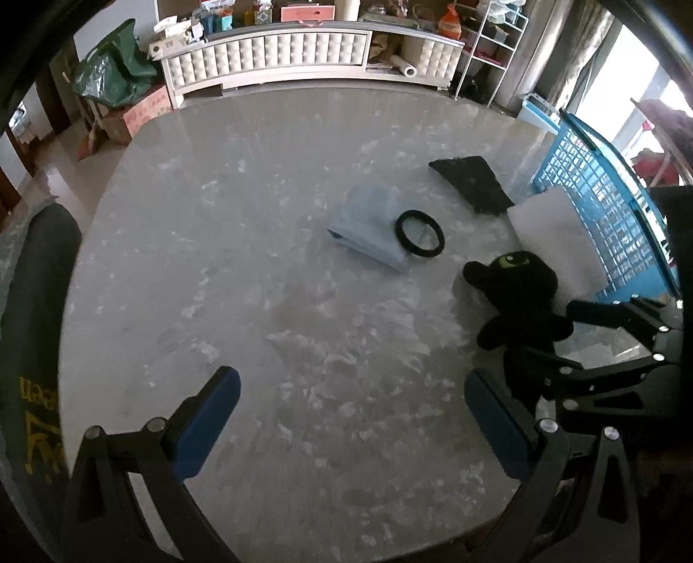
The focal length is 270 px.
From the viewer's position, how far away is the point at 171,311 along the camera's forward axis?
171mm

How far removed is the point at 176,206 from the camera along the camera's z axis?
0.694ft

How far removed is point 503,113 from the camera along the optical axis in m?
1.29

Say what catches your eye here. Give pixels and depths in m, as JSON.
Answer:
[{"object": "plush", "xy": [516, 303], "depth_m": 0.178}]

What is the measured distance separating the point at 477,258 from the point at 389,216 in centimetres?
8.9

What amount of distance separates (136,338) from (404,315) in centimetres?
21.3

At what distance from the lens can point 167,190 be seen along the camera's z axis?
0.22m

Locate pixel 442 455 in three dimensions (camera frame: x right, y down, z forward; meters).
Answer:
(0.064, 0.114, 0.150)

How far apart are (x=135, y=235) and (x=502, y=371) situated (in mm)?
352

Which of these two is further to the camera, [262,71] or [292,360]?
[262,71]

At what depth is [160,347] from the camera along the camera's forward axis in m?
0.16

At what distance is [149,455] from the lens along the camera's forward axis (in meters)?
0.05

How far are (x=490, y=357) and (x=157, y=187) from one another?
14.34 inches

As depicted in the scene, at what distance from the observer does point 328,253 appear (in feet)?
0.67

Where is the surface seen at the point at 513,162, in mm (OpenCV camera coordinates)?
(245, -192, 307)

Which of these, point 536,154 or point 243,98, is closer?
point 243,98

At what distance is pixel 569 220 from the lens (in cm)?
19.3

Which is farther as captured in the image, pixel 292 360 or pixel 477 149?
pixel 477 149
